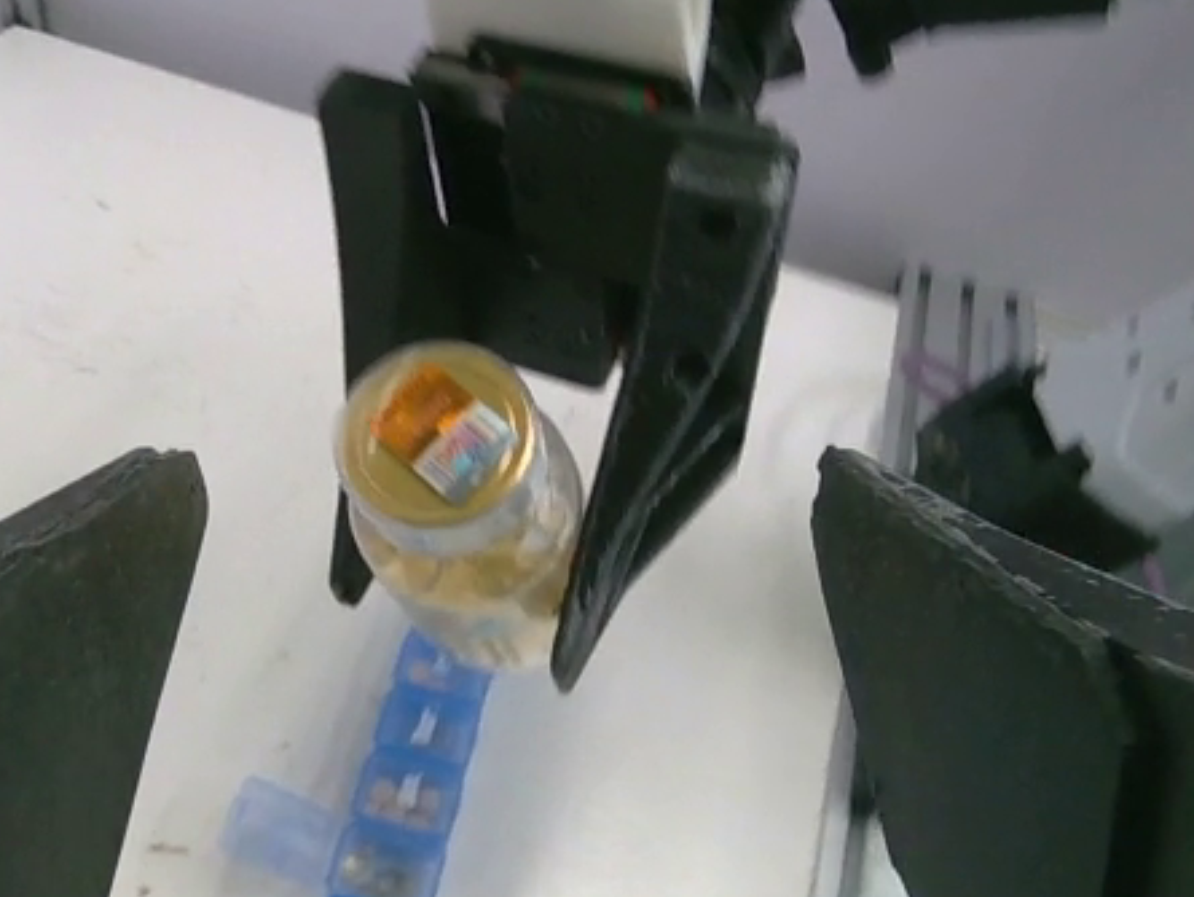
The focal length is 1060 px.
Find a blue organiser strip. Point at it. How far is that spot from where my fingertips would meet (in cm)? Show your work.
Where the fingertips would meet: pixel (500, 474), depth ≈ 14.9 cm
Blue organiser strip: pixel (382, 884), depth ≈ 37.1 cm
Ahead = object depth − fingertip depth = 37.1 − 14.9 = 22.2 cm
Right of the fingertips ≈ -4.2 cm
Down from the fingertips ≈ 17.3 cm
Straight-line distance = √(ahead² + right² + down²) = √(22.2² + (-4.2)² + 17.3²) = 28.5 cm
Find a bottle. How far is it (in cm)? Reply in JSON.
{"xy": [460, 476], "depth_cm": 19.6}
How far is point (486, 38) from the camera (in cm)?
22.4
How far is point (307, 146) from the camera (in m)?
0.743
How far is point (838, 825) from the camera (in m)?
0.431
